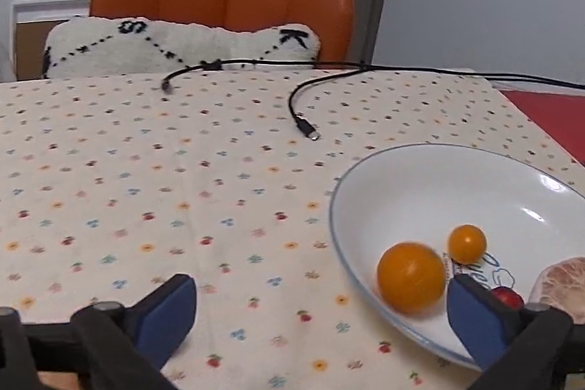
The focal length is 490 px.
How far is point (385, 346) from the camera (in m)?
0.241
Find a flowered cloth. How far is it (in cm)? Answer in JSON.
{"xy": [40, 197], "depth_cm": 29.3}
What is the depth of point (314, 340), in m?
0.238
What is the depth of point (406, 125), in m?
0.453
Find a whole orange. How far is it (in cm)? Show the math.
Location: (410, 271)
Endpoints: (411, 242), (411, 313)
Apparent size = 313 - 242 = 71 px
True size ~ 3.7 cm
Depth = focal length * true size / apparent size = 490 * 3.7 / 71 = 25.5 cm
